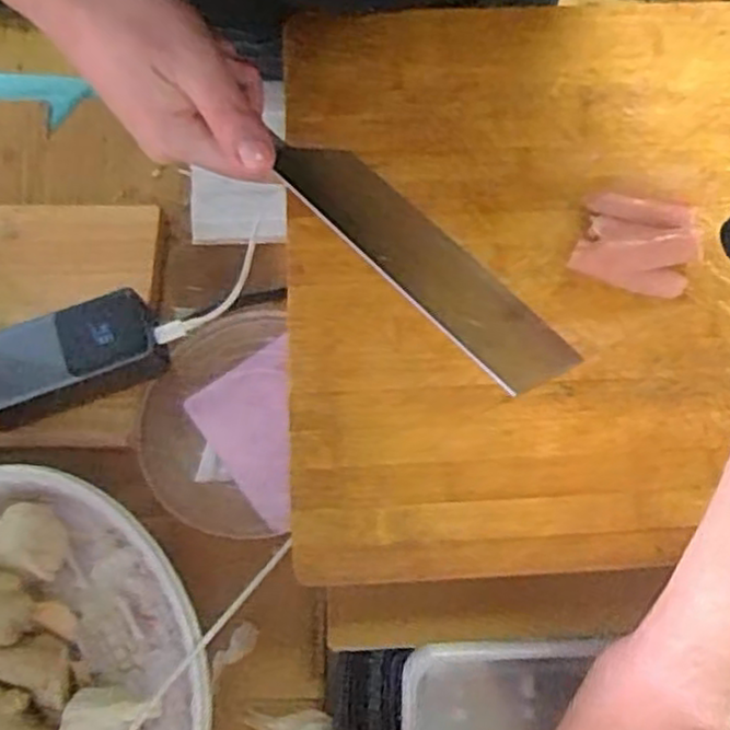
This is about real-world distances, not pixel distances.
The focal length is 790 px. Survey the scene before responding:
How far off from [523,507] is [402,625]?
110 millimetres

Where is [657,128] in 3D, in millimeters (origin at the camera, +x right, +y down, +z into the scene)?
(178, -143, 467)

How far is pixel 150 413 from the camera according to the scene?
590 millimetres

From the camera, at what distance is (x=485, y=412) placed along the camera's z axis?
16.82 inches

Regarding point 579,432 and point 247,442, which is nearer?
point 579,432

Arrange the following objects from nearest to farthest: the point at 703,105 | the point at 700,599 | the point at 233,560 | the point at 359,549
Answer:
the point at 700,599, the point at 359,549, the point at 703,105, the point at 233,560

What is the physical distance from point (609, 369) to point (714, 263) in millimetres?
90

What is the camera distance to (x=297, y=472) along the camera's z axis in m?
0.421

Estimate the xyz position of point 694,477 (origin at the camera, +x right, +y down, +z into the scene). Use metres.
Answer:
(0.183, 0.063, 0.428)

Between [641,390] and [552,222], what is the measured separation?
10.9cm

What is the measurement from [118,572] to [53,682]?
0.264ft

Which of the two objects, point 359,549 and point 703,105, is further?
point 703,105

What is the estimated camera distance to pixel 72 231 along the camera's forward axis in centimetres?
62.0

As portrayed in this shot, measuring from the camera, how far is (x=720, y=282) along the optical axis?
0.445m

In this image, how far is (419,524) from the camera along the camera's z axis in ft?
1.358

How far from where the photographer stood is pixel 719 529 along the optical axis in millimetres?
311

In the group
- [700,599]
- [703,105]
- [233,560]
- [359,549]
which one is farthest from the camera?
[233,560]

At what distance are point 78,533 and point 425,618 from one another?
10.14 inches

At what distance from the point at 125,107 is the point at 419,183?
0.165 metres

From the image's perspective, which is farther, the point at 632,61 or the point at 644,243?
the point at 632,61

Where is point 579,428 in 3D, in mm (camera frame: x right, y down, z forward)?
(117, 35, 423)

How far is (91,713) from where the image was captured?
48.9cm

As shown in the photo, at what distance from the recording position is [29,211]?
63.4 centimetres
